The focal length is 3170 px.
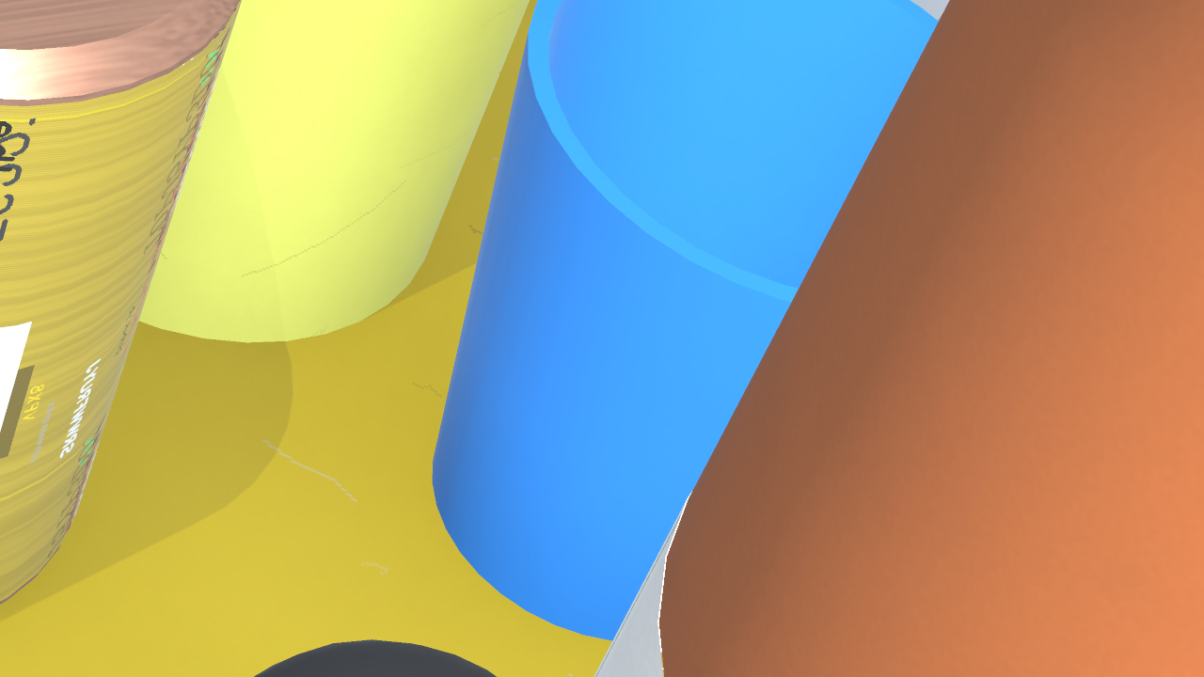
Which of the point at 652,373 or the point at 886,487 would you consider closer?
the point at 886,487

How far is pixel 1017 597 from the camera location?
0.726 feet

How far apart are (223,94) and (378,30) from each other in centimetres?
2.5

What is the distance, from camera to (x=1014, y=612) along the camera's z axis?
0.728 feet

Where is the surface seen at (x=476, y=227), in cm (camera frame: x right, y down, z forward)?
(-2.1, -1.9, 53.1)

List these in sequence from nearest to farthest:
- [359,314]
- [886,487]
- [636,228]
[886,487]
[636,228]
[359,314]

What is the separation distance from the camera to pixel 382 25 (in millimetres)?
452

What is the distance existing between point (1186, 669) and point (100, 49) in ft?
0.62

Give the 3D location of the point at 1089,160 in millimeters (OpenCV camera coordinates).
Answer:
(32, -12, 207)

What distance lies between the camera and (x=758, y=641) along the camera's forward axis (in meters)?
0.25

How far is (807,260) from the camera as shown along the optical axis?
1.597 feet

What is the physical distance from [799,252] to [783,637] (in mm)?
246

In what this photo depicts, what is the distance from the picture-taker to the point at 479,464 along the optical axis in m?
0.47

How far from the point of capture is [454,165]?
1.630 ft

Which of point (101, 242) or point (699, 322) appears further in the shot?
point (699, 322)

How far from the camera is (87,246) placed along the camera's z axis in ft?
1.27

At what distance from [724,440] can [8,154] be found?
0.13 metres
